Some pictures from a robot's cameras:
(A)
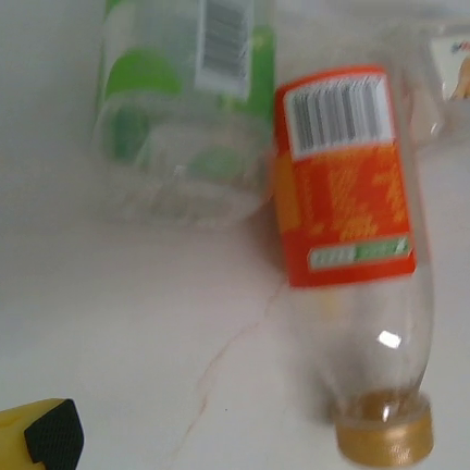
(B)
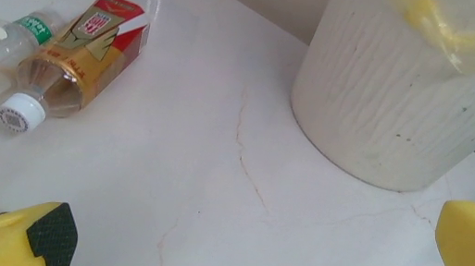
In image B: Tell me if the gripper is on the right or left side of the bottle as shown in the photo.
right
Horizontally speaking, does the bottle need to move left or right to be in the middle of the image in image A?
left
